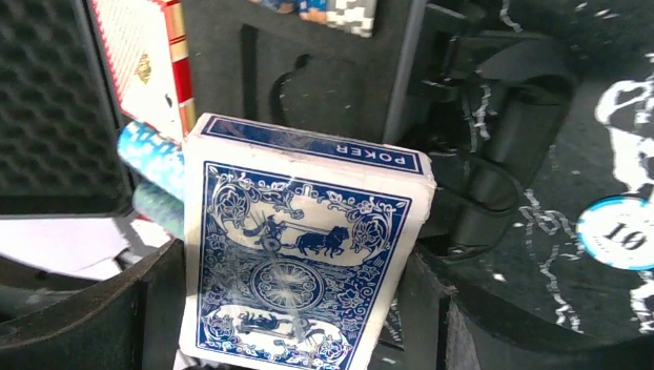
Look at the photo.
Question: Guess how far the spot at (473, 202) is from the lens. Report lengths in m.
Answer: 0.222 m.

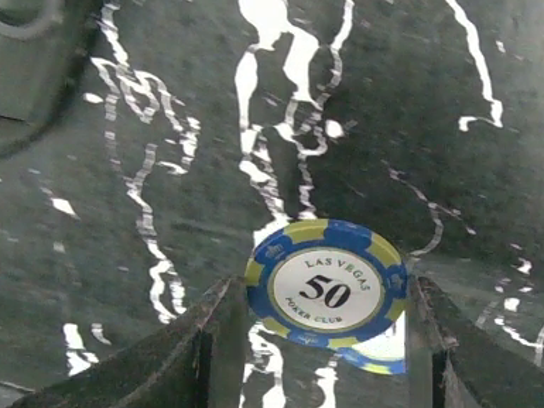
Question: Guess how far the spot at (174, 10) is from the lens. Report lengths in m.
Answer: 0.166 m.

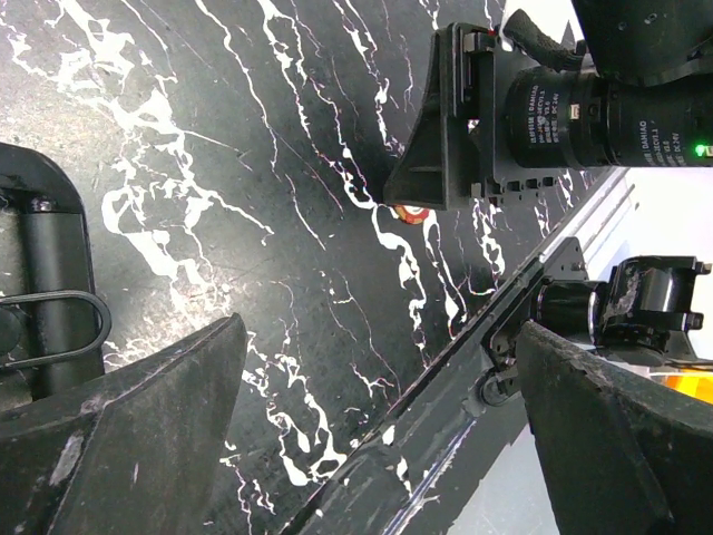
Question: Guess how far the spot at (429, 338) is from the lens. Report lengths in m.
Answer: 0.379 m.

